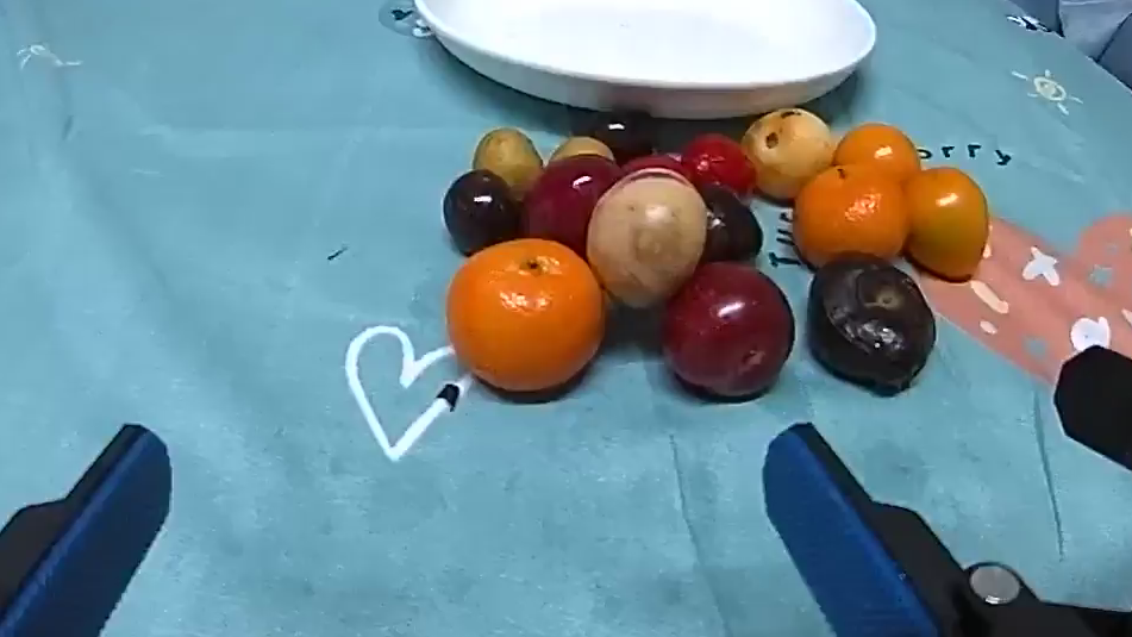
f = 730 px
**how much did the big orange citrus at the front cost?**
Can't tell its price from a photo.

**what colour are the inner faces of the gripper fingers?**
Dark blue

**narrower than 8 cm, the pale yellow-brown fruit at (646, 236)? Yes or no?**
yes

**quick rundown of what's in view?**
A pile of mixed round fruit sits on a patterned cloth, with a shallow dish behind it. Two gripper fingers show at the bottom of the frame, and nothing is held between them.

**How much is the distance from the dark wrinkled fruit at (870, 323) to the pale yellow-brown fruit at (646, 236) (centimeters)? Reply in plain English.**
roughly 7.8 cm

